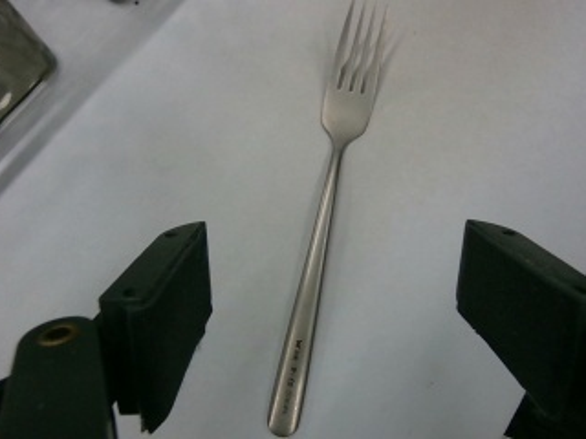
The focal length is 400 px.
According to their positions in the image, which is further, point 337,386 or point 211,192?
point 211,192

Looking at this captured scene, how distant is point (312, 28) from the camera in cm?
20.8

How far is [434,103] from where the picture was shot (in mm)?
197

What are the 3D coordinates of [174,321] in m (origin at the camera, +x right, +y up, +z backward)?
(-0.024, -0.020, -0.080)

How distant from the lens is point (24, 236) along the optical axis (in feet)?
0.59

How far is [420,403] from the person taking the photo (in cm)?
16.3

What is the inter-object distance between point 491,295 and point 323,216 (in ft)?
0.33

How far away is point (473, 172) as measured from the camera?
0.19 m

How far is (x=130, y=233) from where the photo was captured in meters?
0.18

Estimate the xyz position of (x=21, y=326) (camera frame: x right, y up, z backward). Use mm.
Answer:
(-116, -46, -172)

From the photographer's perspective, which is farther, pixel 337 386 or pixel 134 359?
pixel 337 386

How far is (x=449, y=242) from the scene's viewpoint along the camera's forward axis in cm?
18.0

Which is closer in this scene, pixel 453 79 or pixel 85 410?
pixel 85 410

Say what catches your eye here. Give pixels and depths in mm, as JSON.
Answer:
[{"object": "steel fork", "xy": [319, 238], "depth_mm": 180}]

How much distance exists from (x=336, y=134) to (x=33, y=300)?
0.15m

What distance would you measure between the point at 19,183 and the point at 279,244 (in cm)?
12.5

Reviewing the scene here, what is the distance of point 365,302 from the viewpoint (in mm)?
173

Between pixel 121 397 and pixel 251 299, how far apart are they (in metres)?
0.10
